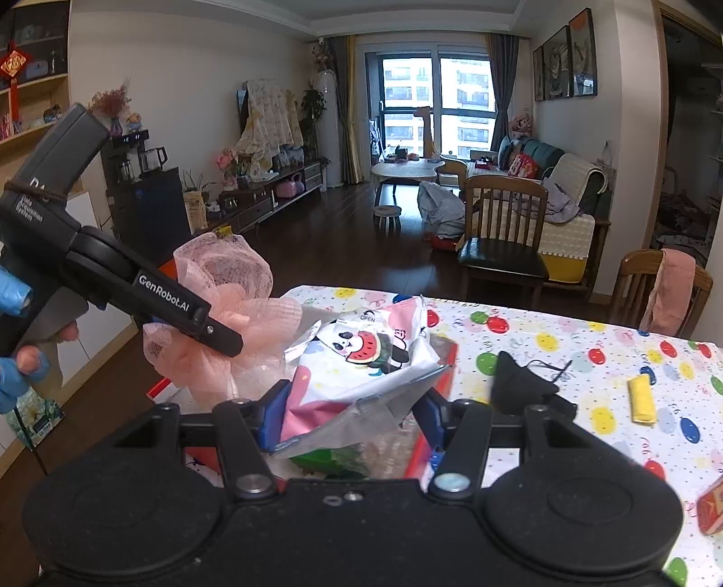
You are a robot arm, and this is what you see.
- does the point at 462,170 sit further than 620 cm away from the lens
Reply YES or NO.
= NO.
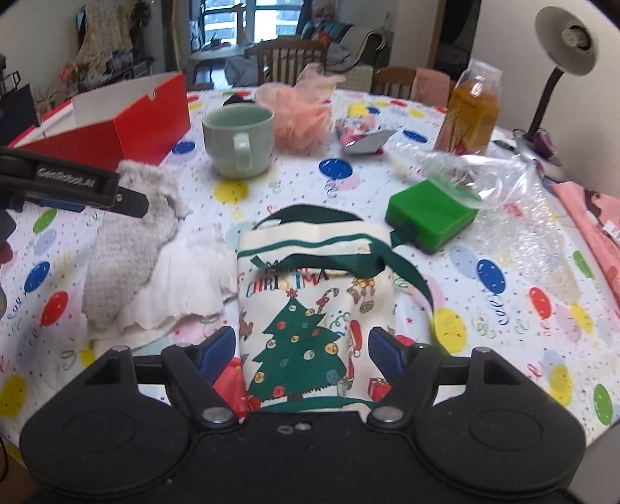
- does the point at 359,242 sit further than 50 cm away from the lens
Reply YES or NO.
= NO.
